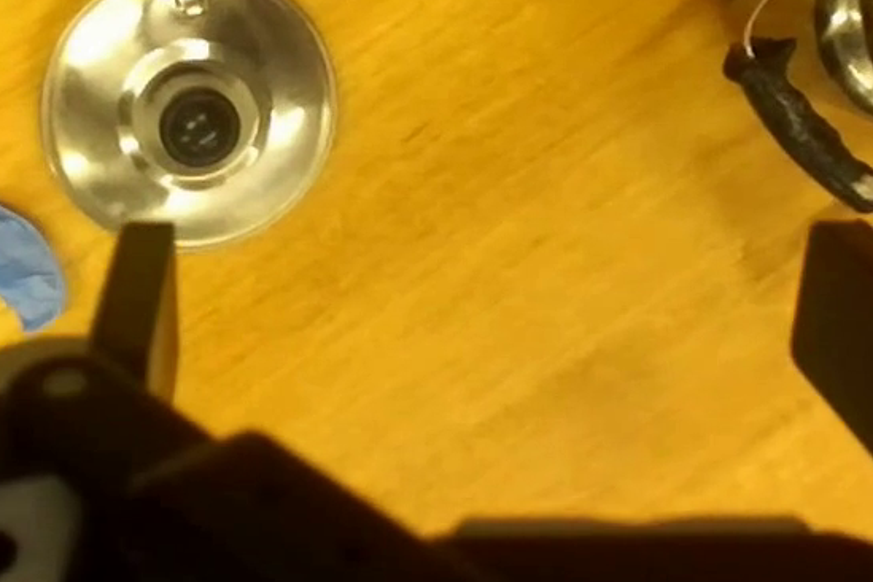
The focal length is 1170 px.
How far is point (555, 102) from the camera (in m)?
0.411
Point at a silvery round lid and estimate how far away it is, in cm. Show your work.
Location: (190, 78)
Edges: (48, 68), (332, 139)
Size in pixels = sqrt((332 - 48)^2 + (139 - 68)^2) = 293 px
True size: about 9.5 cm
Distance from the camera = focal length * true size / size in pixels = 1170 * 9.5 / 293 = 37.9 cm
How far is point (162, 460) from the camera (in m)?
0.097
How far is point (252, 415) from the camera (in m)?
0.423
